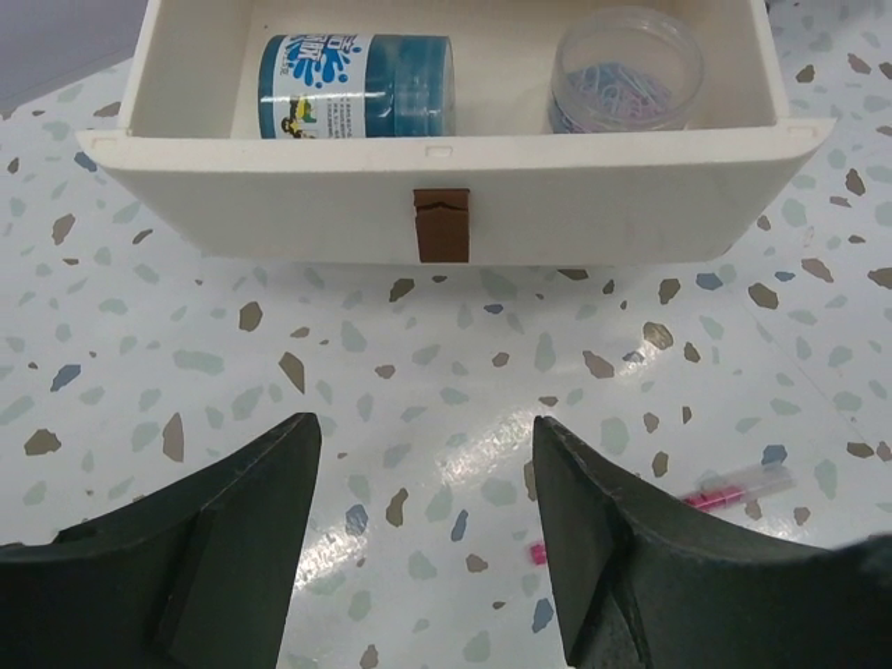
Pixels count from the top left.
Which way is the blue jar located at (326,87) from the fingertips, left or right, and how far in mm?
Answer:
left: 38 mm
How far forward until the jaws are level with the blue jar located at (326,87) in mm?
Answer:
roughly 123 mm
